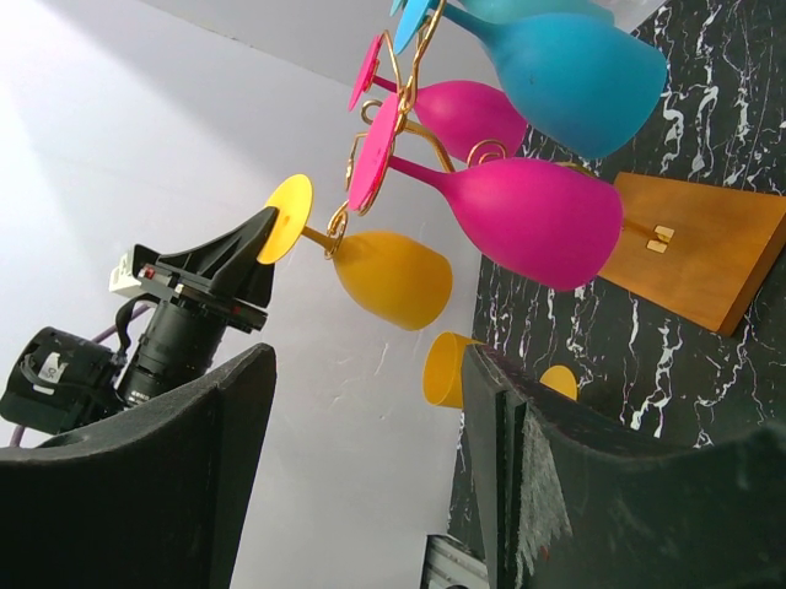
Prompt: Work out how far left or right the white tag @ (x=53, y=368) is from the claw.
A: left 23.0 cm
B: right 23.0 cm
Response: A: left 23.0 cm

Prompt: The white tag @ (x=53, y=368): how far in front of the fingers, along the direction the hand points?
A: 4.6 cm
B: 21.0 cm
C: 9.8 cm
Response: C: 9.8 cm

